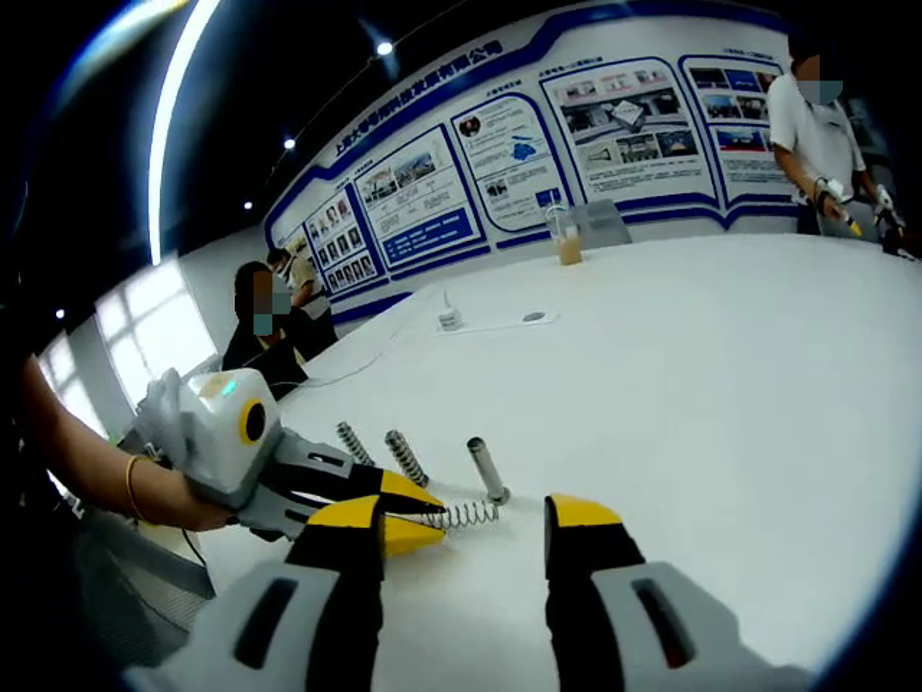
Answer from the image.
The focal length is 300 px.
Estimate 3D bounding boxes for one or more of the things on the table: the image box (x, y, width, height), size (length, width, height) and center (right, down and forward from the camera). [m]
metal cylinder: [467, 437, 43, 68], [0.014, 0.007, 0.058], [0.021, 0.088, 0.193] m

